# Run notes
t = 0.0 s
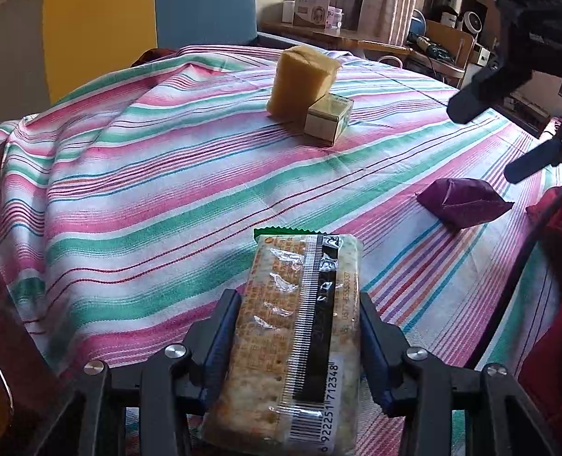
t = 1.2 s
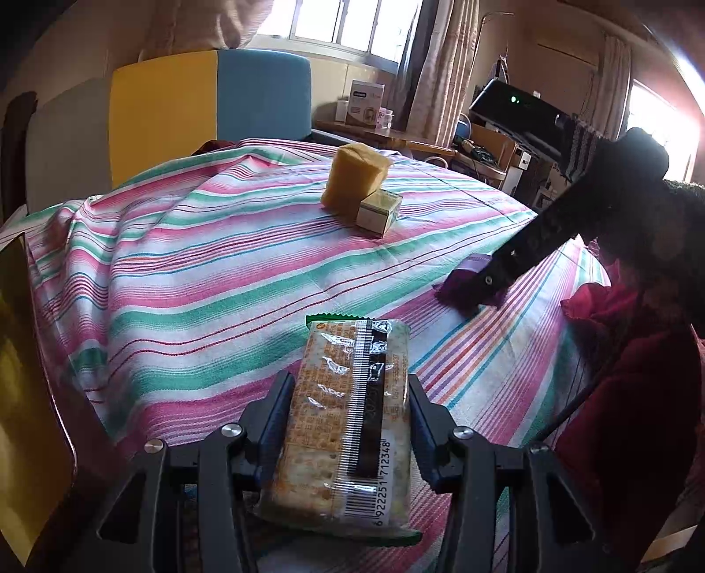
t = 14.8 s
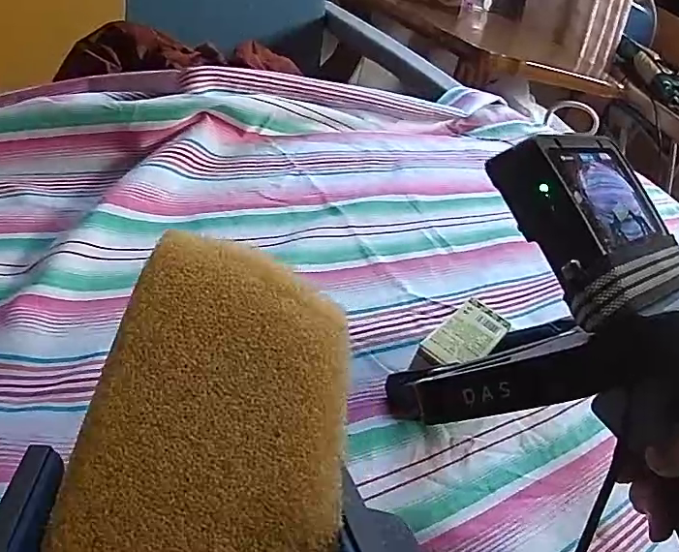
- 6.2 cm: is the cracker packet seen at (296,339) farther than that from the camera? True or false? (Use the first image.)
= True.
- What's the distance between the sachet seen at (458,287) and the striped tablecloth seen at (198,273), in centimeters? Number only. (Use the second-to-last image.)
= 18.7
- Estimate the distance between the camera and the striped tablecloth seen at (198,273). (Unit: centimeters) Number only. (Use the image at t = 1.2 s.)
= 17.0
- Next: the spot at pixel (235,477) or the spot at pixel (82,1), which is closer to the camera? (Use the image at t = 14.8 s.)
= spot at pixel (235,477)
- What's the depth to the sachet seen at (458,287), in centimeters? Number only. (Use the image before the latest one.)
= 18.7
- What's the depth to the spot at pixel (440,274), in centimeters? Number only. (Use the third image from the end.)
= 14.5
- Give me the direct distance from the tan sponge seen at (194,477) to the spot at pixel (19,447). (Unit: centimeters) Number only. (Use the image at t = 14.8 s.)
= 14.7
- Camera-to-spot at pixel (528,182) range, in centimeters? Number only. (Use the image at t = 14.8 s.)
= 22.4
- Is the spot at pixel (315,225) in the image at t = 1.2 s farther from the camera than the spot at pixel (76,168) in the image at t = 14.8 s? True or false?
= False.
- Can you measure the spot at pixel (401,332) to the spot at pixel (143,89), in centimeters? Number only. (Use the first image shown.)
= 39.3
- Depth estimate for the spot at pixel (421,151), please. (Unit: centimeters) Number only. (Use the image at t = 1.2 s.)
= 100.8
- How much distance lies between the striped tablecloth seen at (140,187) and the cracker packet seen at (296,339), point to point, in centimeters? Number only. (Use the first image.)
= 14.9
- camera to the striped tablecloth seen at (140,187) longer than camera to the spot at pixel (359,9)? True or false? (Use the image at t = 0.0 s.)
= False.
